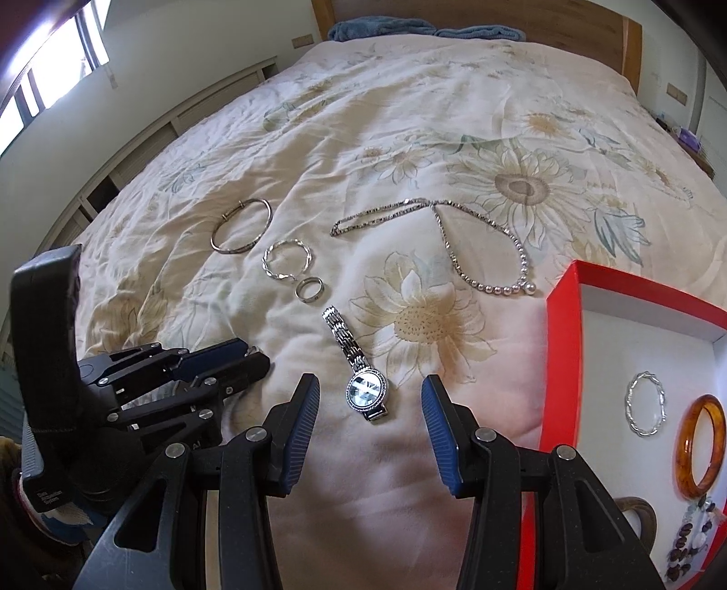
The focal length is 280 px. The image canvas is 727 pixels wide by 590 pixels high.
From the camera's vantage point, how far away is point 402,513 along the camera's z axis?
0.363 ft

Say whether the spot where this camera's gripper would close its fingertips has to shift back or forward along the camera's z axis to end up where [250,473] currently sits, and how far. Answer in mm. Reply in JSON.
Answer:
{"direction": "back", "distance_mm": 70}

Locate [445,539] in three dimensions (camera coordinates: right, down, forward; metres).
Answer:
(0.036, 0.112, 0.098)

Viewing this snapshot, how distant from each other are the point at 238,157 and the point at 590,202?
441 millimetres

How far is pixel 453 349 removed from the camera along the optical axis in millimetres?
150

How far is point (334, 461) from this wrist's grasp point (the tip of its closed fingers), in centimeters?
4.9

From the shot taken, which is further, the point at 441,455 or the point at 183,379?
the point at 183,379

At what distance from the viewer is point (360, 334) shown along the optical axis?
6.52 inches

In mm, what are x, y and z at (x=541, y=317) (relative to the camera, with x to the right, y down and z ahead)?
(103, 5, 146)

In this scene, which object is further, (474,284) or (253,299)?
(253,299)

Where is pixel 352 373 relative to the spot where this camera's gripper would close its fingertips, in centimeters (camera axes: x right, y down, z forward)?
(-1.1, 0.0, 2.6)

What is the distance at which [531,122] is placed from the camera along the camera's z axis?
0.28 m

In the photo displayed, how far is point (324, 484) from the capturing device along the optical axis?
127mm

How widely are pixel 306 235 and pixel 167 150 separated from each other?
838 mm

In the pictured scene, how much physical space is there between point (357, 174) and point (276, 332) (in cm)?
17.3

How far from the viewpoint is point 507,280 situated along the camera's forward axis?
16.4 centimetres

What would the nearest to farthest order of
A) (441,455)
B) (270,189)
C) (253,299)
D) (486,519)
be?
(486,519)
(441,455)
(253,299)
(270,189)

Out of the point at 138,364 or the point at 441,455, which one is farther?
the point at 138,364

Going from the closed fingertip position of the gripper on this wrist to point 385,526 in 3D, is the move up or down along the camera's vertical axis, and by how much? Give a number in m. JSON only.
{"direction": "down", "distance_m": 0.072}

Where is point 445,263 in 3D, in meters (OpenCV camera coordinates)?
(0.047, -0.029, 0.171)

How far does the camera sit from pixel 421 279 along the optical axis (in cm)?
17.0

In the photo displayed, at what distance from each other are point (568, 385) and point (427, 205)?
15.9cm

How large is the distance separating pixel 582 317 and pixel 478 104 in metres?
0.40

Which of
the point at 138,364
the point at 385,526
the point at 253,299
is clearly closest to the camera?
the point at 385,526

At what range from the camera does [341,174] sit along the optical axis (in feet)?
0.85

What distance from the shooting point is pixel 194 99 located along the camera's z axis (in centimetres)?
102.3

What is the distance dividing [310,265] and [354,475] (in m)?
0.15
